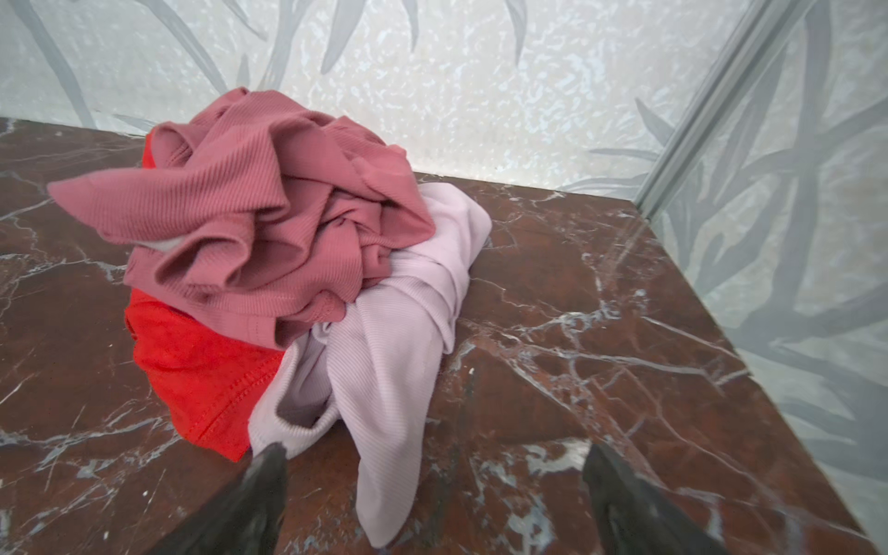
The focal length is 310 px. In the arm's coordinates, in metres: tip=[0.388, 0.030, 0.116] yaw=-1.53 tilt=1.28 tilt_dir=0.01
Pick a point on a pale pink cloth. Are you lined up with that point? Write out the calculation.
Pale pink cloth: pixel (359, 371)
Going straight down, the gripper lands at: (409, 533)
Offset right in the picture ≈ -0.033 m
Offset up in the picture ≈ 0.055 m
Picture right, in the arm's axes = (cos(yaw), sin(yaw)) = (cos(-1.53), sin(-1.53)) = (0.041, -0.999)
Picture up, in the arm's axes = (-sin(yaw), cos(yaw)) = (0.999, 0.041)
Move = offset right * picture right + offset up * picture up = -0.033 * (0.041, -0.999) + 0.055 * (0.999, 0.041) = (0.054, 0.035) m
Target = tip + move = (0.388, 0.030) + (0.054, 0.035) = (0.442, 0.065) m
Length of the move = sqrt(0.054^2 + 0.035^2) = 0.064 m
Lined up (within 0.02 m)? 0.064 >= 0.02, so no
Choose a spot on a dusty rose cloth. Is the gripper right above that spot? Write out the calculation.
Dusty rose cloth: pixel (275, 205)
Going straight down, the gripper lands at: (409, 533)
Offset right in the picture ≈ -0.074 m
Offset up in the picture ≈ 0.097 m
Picture right, in the arm's axes = (cos(yaw), sin(yaw)) = (cos(-1.53), sin(-1.53)) = (0.041, -0.999)
Picture up, in the arm's axes = (-sin(yaw), cos(yaw)) = (0.999, 0.041)
Move = offset right * picture right + offset up * picture up = -0.074 * (0.041, -0.999) + 0.097 * (0.999, 0.041) = (0.094, 0.078) m
Target = tip + move = (0.388, 0.030) + (0.094, 0.078) = (0.482, 0.108) m
Length of the move = sqrt(0.094^2 + 0.078^2) = 0.122 m
Lined up (within 0.02 m)? 0.122 >= 0.02, so no
